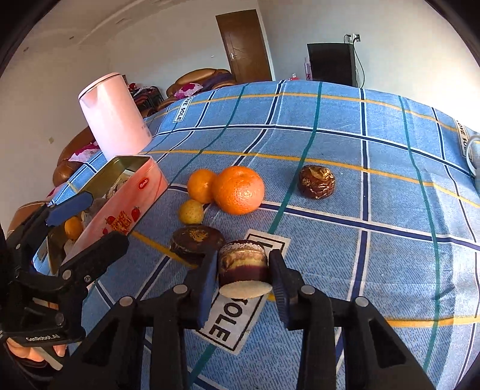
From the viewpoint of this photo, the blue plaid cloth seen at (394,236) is 114 mm away.
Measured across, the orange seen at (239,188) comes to 45 mm.
